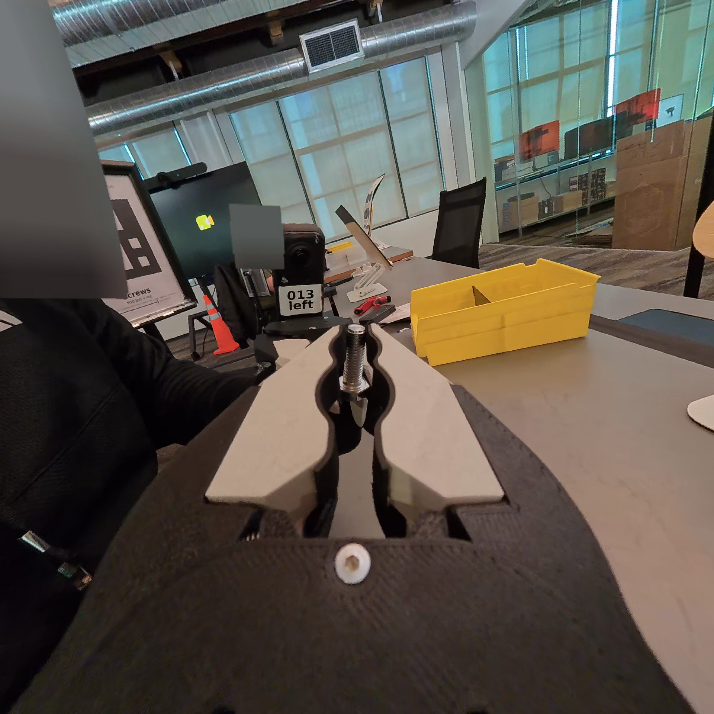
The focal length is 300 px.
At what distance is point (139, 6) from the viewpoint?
2211 mm

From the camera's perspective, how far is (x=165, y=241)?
0.689 metres

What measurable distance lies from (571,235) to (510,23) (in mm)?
2443

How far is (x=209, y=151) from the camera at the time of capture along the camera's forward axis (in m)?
4.125

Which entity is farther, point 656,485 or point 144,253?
point 144,253

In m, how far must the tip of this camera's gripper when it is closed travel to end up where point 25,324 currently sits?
0.300

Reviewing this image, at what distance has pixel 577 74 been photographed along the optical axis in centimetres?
419.8

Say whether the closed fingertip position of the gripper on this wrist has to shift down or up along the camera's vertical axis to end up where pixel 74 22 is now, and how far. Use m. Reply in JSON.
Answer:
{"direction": "up", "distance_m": 2.445}

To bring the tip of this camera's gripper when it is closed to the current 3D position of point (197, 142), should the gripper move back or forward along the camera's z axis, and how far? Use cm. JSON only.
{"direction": "forward", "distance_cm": 390.7}

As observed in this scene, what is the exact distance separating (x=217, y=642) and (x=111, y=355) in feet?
1.372

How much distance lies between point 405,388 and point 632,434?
0.364m

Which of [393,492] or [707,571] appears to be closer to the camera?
[393,492]

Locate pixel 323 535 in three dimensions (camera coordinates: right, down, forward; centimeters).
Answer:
(-3.4, 18.3, 30.8)

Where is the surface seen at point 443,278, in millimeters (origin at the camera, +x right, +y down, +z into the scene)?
(345, -311, 1189)

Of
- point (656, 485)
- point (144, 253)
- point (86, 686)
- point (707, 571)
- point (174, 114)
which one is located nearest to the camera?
point (86, 686)

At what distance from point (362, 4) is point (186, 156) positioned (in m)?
2.906

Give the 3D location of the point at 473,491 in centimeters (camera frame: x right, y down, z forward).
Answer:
(2.5, 2.9, 6.5)

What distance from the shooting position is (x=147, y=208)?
657 mm

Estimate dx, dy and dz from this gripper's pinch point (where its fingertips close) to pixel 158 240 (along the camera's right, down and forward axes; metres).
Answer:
(-0.449, -0.248, 0.524)

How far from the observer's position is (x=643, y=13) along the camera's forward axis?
3902mm

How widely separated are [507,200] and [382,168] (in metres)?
2.095

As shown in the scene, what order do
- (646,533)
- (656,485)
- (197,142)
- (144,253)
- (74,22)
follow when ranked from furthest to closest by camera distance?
1. (197,142)
2. (74,22)
3. (144,253)
4. (656,485)
5. (646,533)

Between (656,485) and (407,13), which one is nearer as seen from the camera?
(656,485)

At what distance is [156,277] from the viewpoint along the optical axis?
0.670m

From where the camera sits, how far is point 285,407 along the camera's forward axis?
0.086 m

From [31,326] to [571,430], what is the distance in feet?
1.790

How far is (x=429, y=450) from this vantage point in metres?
0.074
